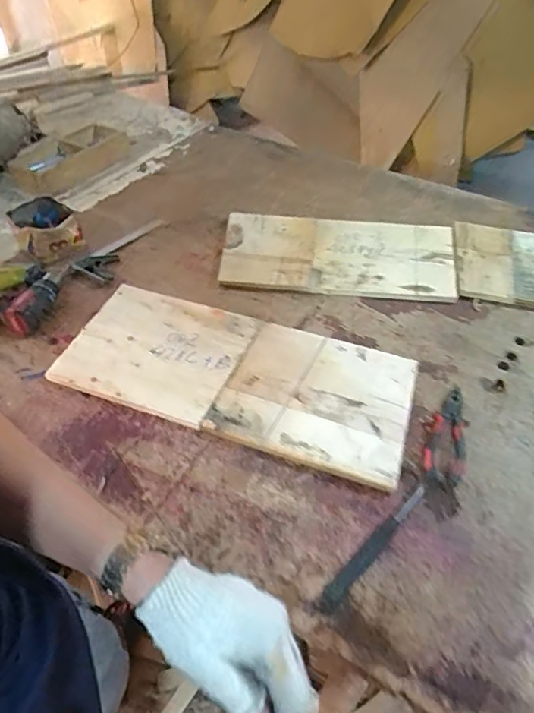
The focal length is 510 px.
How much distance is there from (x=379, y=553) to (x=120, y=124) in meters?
1.444

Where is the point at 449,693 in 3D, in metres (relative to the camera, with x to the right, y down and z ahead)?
(0.193, 0.356, 0.514)

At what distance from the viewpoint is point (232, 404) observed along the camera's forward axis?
780 mm

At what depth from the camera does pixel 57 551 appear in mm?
380

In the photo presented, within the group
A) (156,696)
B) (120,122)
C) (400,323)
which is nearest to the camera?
(400,323)

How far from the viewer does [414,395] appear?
0.798 m

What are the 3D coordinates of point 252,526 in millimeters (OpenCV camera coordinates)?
(-19, 222, 652)

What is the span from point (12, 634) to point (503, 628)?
501mm

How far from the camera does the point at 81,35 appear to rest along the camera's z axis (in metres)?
2.055

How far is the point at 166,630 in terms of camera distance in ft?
1.101

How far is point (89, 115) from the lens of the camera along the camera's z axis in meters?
1.599

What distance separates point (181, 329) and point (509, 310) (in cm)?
59.0

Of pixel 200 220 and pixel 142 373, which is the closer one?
pixel 142 373

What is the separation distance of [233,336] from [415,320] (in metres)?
0.331

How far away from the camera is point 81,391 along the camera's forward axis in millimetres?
819

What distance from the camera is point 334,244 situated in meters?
1.078

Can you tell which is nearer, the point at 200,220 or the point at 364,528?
the point at 364,528

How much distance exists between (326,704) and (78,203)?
1236mm

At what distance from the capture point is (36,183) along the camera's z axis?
1.269m

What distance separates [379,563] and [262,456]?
21.6cm

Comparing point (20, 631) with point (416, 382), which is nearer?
point (20, 631)

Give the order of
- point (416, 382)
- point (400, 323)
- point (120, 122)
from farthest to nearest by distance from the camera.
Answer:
1. point (120, 122)
2. point (400, 323)
3. point (416, 382)

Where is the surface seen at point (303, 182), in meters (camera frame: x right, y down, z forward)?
(0.092, -0.439, 1.301)
